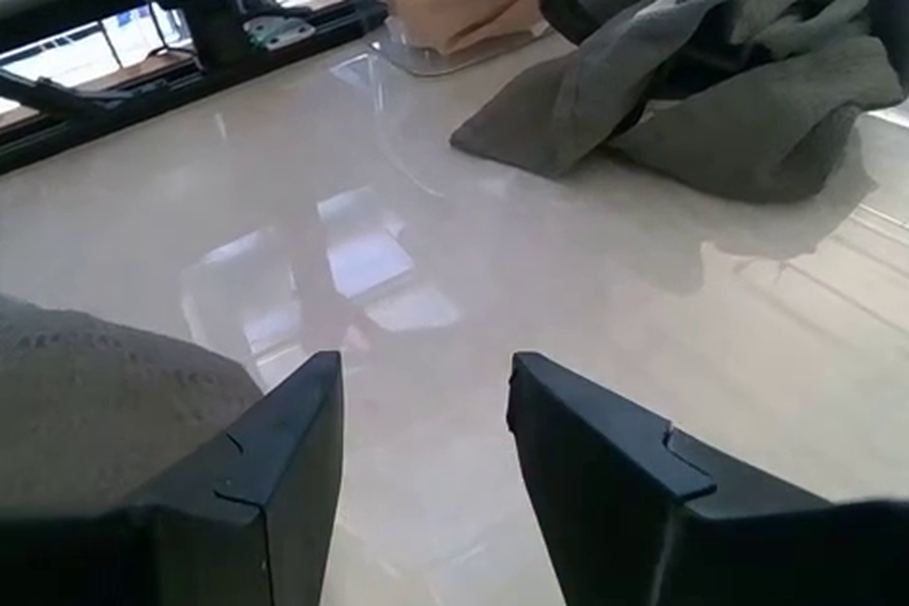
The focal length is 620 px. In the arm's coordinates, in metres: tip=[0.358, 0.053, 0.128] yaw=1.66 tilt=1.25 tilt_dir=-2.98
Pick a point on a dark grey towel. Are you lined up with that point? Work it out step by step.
Dark grey towel: at (745, 27)
Where the gripper would land, going straight down: below the image
Gap right in the image ≈ 0.169 m
Gap up in the image ≈ 0.246 m
Image right, in the arm's axes = (cos(yaw), sin(yaw)) = (cos(1.66), sin(1.66)) = (-0.089, 0.996)
Image up, in the arm's axes = (-sin(yaw), cos(yaw)) = (-0.996, -0.089)
Move = gap right × image right + gap up × image up = 0.169 × (-0.089, 0.996) + 0.246 × (-0.996, -0.089) = (-0.260, 0.146) m
Goal = tip + move = (0.358, 0.053) + (-0.260, 0.146) = (0.098, 0.199) m
Length of the move = √((-0.260)² + 0.146²) = 0.298 m
Lined up (within 0.02 m)? 0.298 ≥ 0.02, so no
